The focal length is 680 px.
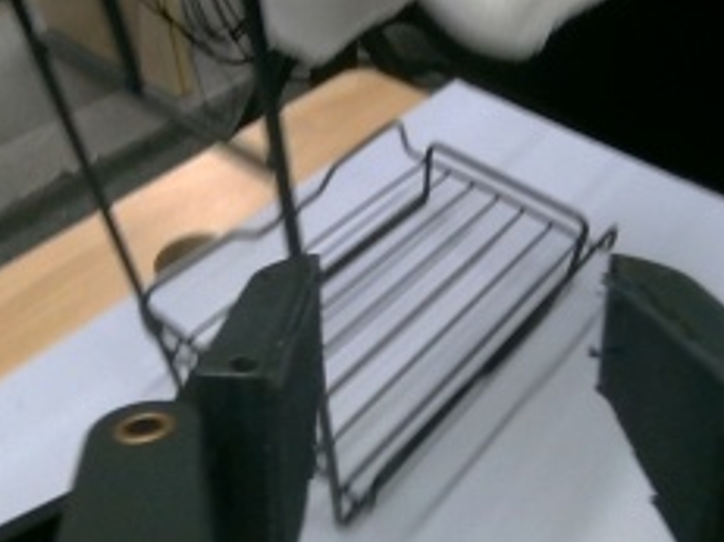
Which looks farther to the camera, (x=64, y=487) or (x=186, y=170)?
(x=186, y=170)

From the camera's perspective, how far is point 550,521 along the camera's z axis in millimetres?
290

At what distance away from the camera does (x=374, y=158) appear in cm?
47.2

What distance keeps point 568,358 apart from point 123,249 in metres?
0.224

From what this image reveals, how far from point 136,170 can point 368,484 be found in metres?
1.308

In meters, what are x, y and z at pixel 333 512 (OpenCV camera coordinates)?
(-0.012, 0.103, 0.291)

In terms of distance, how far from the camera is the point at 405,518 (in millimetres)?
293

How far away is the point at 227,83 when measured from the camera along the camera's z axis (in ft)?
5.621

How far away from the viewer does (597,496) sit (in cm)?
29.7

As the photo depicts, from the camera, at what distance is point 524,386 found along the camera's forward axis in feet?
1.112

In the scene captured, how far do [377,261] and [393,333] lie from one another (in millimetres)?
55

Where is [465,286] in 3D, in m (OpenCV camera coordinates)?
(0.060, 0.009, 0.388)

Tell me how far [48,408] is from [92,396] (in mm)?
20

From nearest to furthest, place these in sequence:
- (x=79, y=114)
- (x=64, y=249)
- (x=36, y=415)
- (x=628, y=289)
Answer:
1. (x=628, y=289)
2. (x=36, y=415)
3. (x=64, y=249)
4. (x=79, y=114)

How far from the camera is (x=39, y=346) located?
384 millimetres

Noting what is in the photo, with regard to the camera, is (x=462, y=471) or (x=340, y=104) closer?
(x=462, y=471)

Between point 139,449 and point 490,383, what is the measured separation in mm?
292

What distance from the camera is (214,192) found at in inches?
18.47

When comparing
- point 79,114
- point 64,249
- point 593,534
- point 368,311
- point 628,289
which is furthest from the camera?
point 79,114

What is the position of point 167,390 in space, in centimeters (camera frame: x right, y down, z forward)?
(-9.5, 5.9, 34.0)

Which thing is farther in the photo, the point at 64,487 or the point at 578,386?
the point at 578,386

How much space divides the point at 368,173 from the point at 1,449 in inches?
10.50

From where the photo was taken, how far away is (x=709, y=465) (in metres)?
0.070
